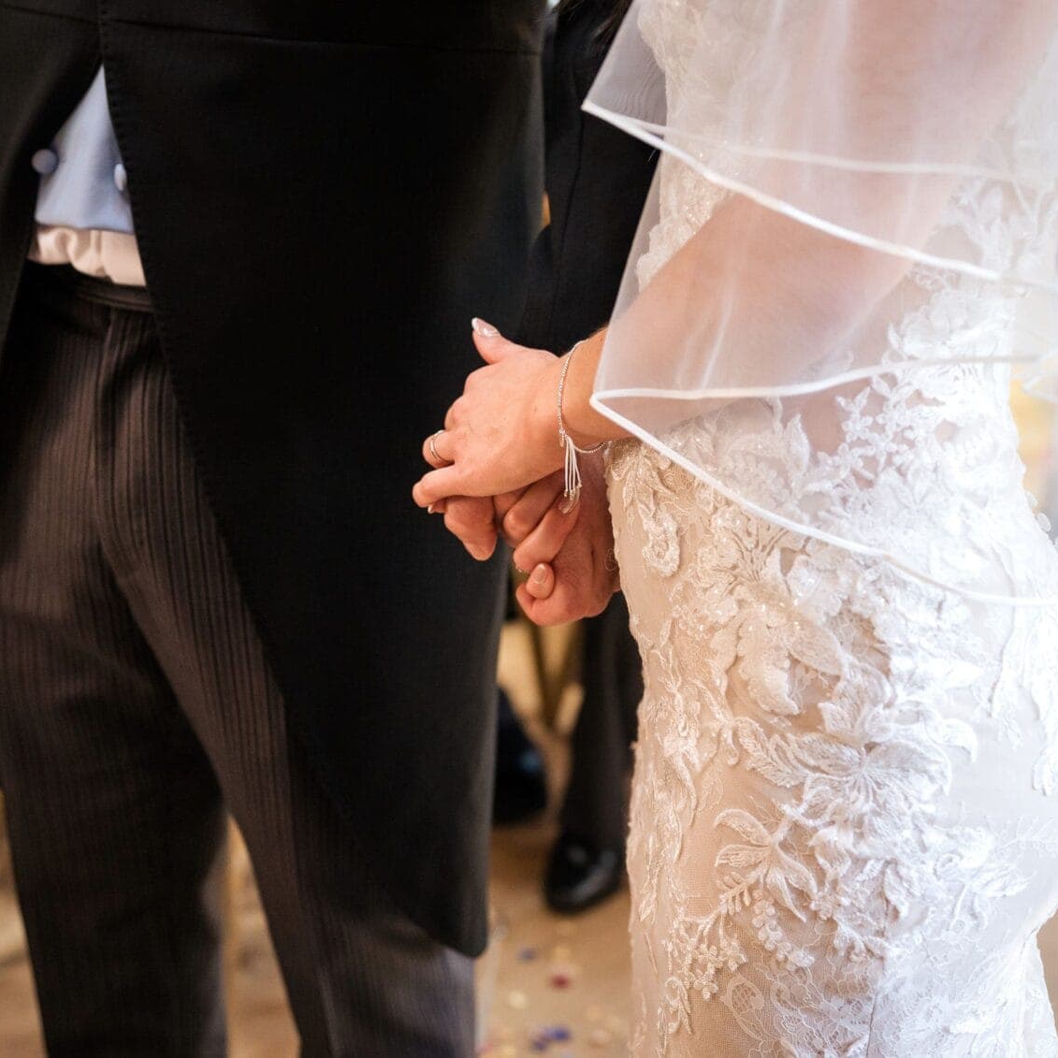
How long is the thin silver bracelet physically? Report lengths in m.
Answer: ~0.11 metres
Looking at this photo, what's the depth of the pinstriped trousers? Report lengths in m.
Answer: ~1.79 metres
